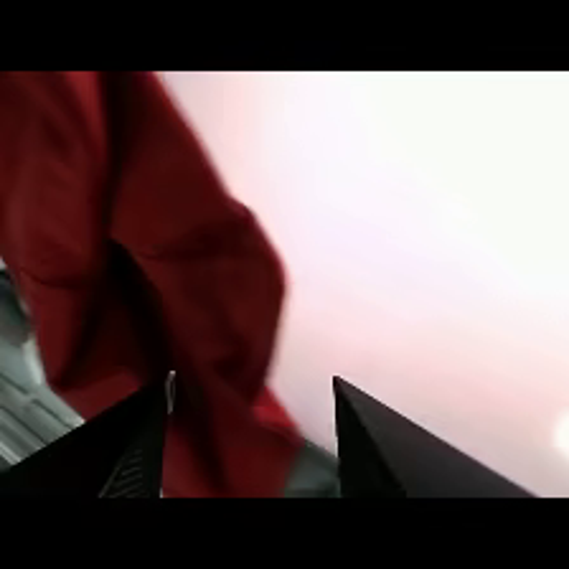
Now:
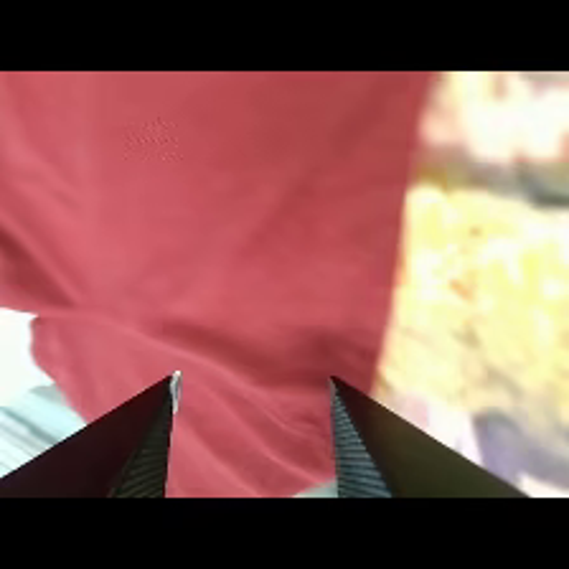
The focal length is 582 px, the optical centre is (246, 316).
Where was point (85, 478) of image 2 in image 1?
on the gripper
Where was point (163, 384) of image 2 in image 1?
on the gripper
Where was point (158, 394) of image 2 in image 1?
on the gripper
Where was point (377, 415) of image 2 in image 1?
on the gripper
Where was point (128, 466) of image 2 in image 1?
on the gripper
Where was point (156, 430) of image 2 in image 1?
on the gripper
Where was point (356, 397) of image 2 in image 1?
on the gripper
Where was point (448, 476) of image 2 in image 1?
on the gripper
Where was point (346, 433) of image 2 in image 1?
on the gripper
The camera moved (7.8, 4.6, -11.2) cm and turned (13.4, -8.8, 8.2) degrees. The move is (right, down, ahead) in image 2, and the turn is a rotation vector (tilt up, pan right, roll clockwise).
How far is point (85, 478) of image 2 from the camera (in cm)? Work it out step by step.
Match in image 1: it moves with the camera, so can't triangulate
Estimated depth ≈ 10.2 cm
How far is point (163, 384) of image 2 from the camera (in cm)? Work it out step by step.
Match in image 1: it moves with the camera, so can't triangulate
Estimated depth ≈ 15.5 cm
